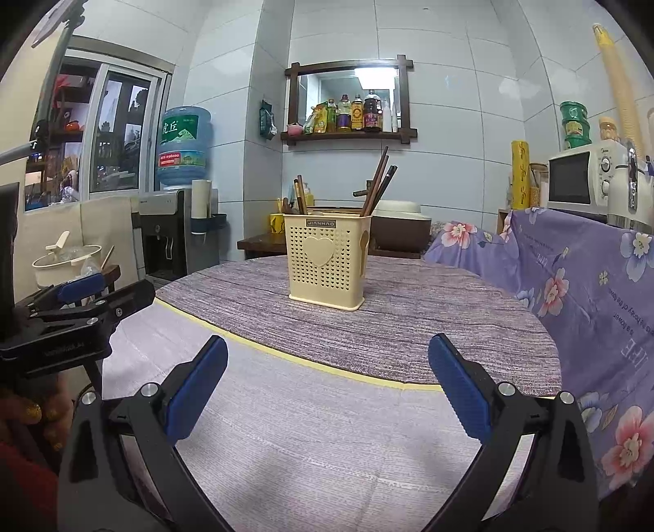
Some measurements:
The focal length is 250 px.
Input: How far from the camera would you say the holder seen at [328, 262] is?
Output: 0.408 m
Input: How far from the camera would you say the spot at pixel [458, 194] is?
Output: 1.197 m
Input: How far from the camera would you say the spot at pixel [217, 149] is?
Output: 1.083 m
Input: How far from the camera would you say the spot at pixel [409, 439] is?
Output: 0.159 m
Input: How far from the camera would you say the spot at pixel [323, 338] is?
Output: 0.328 m
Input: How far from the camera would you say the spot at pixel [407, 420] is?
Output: 0.180 m
